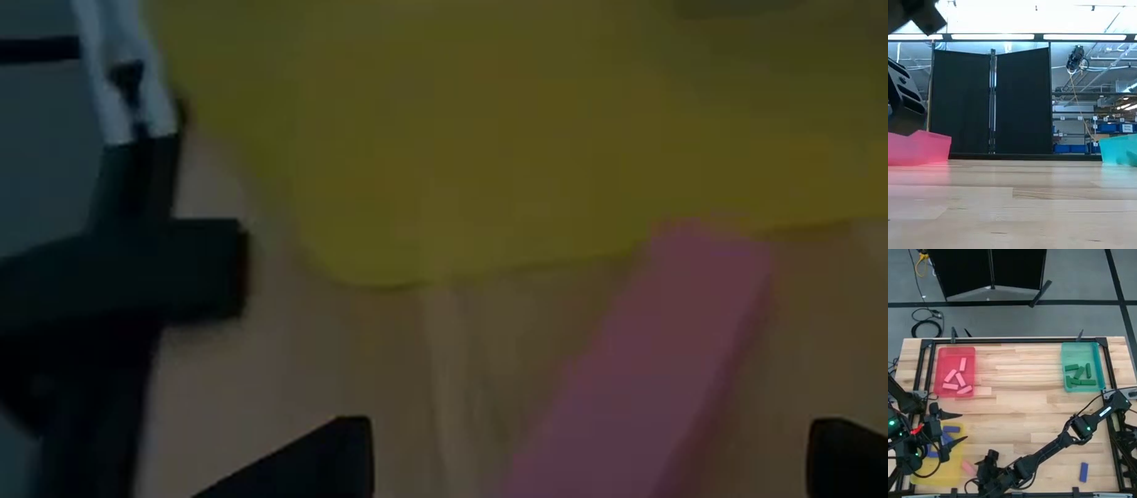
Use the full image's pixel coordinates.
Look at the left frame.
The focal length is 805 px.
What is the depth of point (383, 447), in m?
0.143
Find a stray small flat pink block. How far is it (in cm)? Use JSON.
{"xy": [625, 405], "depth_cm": 13.9}
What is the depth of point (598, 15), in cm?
12.8
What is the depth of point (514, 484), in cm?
13.1
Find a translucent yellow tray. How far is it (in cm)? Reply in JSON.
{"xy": [714, 84], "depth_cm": 14.1}
